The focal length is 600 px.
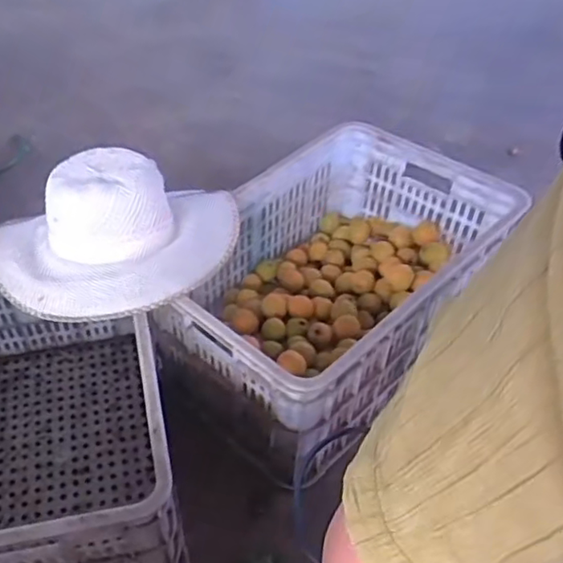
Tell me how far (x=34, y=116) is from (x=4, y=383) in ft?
3.150

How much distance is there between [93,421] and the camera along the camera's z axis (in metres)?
0.987

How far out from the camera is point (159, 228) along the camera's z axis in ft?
2.883

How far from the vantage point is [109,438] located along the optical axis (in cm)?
96.5

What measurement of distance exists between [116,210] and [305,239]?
0.481 m

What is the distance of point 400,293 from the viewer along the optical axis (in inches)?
41.11

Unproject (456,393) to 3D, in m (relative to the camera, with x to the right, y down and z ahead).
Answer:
(0.062, 0.041, 0.225)

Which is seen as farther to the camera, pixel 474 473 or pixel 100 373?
pixel 100 373

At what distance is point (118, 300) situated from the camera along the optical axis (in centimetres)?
80.9

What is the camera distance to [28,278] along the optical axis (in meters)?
0.848

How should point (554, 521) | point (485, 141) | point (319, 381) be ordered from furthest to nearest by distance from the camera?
point (485, 141)
point (319, 381)
point (554, 521)

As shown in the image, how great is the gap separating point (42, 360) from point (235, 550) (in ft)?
1.681

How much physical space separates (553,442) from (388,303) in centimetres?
88.1

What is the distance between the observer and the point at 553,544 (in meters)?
0.218

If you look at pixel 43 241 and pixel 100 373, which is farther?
pixel 100 373

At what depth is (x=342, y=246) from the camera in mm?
1196

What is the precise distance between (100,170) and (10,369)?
44.1 centimetres

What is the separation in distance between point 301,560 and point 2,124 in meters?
1.406

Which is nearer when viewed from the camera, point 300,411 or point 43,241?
point 300,411

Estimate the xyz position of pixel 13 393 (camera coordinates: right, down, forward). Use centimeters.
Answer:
(-48.3, 20.0, 101.9)

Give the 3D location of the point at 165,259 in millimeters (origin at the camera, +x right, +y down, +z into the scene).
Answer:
(-169, -31, 865)

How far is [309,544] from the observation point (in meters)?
0.867

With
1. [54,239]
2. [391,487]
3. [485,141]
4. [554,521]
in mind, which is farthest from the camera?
[485,141]
